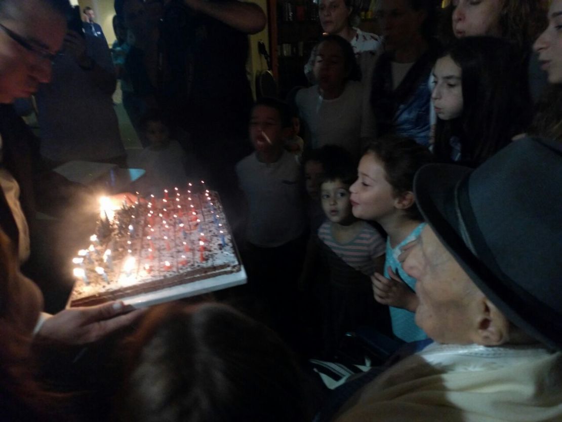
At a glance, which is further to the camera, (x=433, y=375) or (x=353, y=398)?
(x=353, y=398)

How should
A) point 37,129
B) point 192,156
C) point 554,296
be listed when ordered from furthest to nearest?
point 192,156 > point 37,129 > point 554,296

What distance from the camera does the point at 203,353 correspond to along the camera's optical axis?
56cm

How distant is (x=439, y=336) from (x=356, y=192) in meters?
0.75

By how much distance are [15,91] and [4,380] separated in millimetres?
619

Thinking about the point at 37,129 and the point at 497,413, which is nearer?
the point at 497,413

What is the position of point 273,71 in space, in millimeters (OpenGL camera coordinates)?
(-44, 777, -2014)

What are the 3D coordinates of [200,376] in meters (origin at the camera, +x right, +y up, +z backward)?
(-0.12, -0.25, -0.54)

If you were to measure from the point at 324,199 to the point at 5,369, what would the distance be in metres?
1.17

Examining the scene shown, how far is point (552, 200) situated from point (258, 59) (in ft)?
5.35

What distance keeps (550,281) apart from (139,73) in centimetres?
147

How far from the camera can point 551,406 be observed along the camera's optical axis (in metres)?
0.55

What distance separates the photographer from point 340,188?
1.52 metres

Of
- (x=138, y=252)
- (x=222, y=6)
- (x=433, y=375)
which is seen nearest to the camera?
(x=433, y=375)

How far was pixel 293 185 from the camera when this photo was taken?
5.89 ft

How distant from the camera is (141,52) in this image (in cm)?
141

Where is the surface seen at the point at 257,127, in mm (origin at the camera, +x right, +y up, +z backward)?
(-111, 402, -1752)

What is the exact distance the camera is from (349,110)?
73.5 inches

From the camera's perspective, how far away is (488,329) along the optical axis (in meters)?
0.61

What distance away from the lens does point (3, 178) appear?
2.75 feet

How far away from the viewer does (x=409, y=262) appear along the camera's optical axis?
0.77m

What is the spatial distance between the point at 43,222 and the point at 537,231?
3.63ft

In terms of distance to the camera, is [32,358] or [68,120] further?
[68,120]
